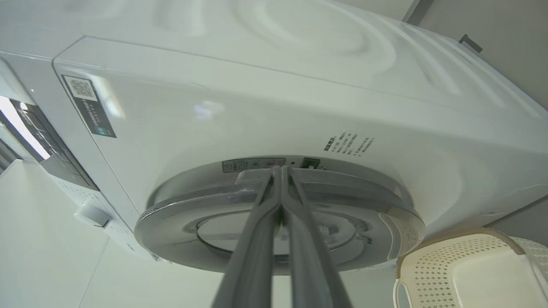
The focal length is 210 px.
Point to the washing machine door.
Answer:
(180,214)

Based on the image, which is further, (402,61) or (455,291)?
(455,291)

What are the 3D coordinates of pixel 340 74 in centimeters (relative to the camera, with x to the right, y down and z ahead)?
(5.2, -6.0, 16.2)

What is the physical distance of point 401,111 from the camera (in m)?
0.158

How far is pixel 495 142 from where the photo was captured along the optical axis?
17.3 cm

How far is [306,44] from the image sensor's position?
172mm

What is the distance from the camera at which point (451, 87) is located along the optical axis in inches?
7.76

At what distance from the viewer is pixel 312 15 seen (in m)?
0.200

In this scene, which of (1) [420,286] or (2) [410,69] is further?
(1) [420,286]

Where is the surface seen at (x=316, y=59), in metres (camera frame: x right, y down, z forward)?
(0.034, -0.073, 0.164)

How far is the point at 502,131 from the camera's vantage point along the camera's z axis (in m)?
0.183

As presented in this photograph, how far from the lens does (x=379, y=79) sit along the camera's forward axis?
0.172 meters

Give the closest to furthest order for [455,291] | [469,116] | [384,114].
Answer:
[384,114] → [469,116] → [455,291]

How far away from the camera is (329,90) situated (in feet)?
0.491

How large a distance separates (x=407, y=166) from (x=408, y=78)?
79 mm

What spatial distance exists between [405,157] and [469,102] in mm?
91

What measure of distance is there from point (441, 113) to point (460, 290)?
511 mm
